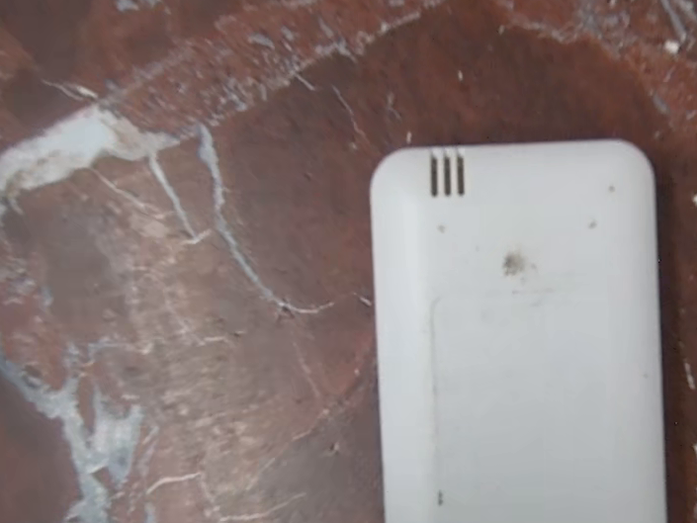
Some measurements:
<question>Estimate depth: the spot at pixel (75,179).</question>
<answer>~15.7 cm.</answer>
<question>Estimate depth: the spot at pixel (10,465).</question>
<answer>~15.6 cm.</answer>
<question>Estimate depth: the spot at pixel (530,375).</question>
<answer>~11.7 cm.</answer>
